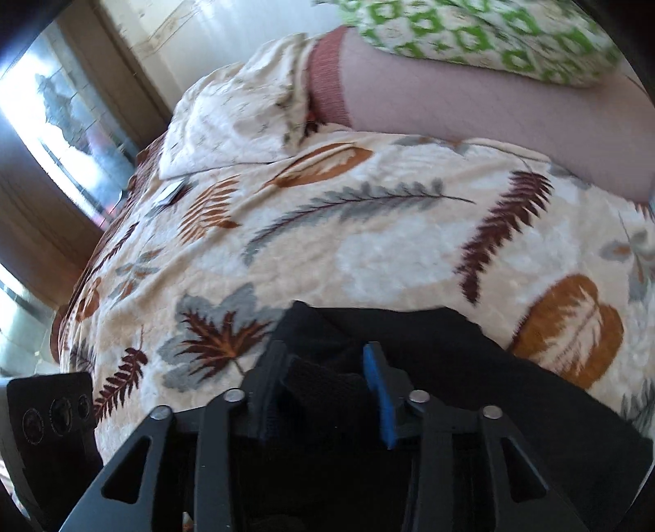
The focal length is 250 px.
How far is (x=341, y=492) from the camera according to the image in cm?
9.7

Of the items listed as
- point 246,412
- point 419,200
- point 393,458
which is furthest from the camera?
point 419,200

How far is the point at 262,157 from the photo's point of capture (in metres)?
0.38

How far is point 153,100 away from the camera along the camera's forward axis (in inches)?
27.50

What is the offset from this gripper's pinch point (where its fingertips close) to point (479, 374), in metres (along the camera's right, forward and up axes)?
(0.098, 0.002, -0.022)

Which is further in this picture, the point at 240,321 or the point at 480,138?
the point at 480,138

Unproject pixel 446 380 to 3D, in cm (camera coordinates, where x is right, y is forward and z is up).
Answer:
(7.7, 13.7, -6.2)

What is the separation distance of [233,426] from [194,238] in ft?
1.10

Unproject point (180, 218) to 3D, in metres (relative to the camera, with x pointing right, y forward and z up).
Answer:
(-0.255, 0.384, 0.112)

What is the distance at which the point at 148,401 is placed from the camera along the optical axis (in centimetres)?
20.9

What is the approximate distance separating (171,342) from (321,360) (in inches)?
7.85

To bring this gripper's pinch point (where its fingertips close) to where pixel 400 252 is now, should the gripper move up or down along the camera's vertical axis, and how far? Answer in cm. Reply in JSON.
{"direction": "up", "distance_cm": 6.4}

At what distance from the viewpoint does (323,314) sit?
18.7 centimetres

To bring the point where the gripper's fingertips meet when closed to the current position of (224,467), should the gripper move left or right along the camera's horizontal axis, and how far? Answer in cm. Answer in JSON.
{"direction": "left", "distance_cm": 2.4}

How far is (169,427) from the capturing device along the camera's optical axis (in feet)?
0.18

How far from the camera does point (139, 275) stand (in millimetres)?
332

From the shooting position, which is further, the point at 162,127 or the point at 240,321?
the point at 162,127

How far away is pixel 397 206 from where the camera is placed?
253 millimetres

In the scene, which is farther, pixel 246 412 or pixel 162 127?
pixel 162 127

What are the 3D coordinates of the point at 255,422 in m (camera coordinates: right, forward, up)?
(-0.021, 0.067, -0.043)

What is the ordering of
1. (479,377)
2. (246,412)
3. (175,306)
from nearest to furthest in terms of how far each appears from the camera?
(246,412) < (479,377) < (175,306)

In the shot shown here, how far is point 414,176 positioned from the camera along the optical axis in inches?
10.70

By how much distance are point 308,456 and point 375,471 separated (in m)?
0.04

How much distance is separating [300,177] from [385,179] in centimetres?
12.3

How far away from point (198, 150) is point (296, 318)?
429mm

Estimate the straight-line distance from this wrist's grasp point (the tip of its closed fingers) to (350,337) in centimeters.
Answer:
4.3

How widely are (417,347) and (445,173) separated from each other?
0.22 m
